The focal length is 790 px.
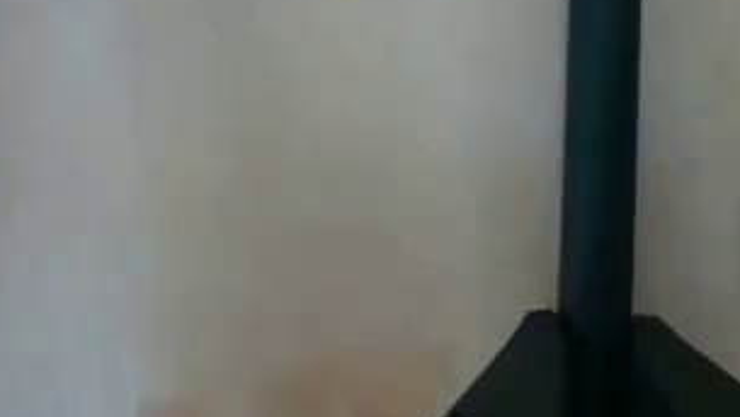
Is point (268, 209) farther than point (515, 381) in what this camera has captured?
Yes

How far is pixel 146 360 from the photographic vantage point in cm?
10.6

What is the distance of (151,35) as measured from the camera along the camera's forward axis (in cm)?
10.5

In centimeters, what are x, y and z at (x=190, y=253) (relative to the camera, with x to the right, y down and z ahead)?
(-2.2, 0.6, 10.5)

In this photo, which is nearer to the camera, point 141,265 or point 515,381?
point 515,381

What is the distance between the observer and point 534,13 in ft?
0.323

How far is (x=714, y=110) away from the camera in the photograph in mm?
95

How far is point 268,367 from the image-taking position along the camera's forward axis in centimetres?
10.4

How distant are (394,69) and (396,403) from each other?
0.043 meters

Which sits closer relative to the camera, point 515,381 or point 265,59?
point 515,381

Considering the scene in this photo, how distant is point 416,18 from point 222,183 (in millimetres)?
32

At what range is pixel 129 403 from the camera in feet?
0.348

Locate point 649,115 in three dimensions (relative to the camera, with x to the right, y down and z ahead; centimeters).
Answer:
(3.6, -1.2, 9.6)

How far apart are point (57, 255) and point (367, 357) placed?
4.1cm

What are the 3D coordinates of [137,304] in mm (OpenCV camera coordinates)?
(-29, 12, 106)

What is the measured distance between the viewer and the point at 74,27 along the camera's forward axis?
0.107m

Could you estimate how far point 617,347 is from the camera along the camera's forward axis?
91 millimetres

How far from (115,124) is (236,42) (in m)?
0.018

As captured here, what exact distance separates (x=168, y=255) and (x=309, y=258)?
0.018 m

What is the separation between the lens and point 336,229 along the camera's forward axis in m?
0.102
